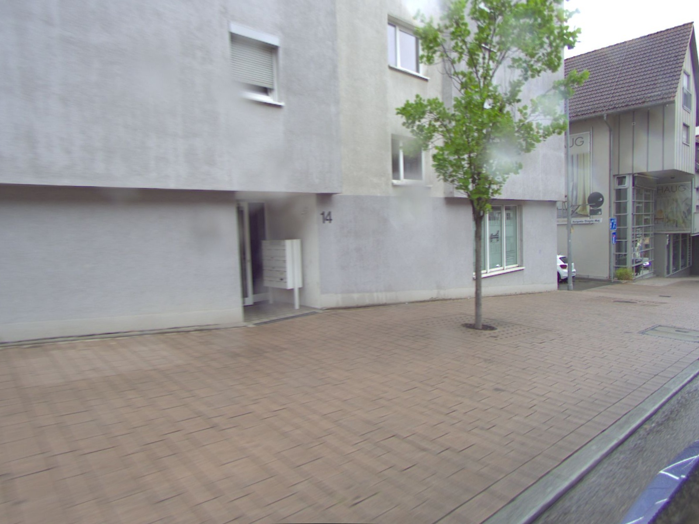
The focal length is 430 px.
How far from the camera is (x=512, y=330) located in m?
7.82

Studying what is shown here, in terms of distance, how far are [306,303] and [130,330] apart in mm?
3902

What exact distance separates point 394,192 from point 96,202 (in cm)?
666

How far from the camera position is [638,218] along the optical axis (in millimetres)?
25450

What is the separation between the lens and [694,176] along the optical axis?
27.9 m

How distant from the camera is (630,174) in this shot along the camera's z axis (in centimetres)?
2492

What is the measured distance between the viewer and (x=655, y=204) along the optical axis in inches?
1094

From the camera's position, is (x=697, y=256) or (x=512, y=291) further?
(x=697, y=256)

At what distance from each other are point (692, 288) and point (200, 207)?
22.4 metres

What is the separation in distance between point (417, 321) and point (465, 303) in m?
3.43

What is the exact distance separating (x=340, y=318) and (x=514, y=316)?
382 cm

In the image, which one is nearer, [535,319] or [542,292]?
[535,319]

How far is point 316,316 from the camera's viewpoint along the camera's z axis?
27.8 ft

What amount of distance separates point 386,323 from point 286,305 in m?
2.50

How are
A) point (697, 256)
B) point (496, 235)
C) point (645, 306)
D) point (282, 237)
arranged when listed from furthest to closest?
point (697, 256), point (496, 235), point (645, 306), point (282, 237)

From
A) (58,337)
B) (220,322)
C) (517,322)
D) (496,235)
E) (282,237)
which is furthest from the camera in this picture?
(496,235)

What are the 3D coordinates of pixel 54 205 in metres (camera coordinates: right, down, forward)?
(-4.03, -0.74, 5.71)

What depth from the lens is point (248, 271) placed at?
9.69 meters

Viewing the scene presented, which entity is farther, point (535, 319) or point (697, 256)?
point (697, 256)

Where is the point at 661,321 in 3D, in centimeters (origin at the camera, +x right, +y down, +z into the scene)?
(691, 127, 1004)

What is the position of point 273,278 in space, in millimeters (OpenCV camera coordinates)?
(-1670, 356, 9439)

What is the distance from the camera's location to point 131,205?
6.39 meters

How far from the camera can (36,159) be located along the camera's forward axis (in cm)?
531
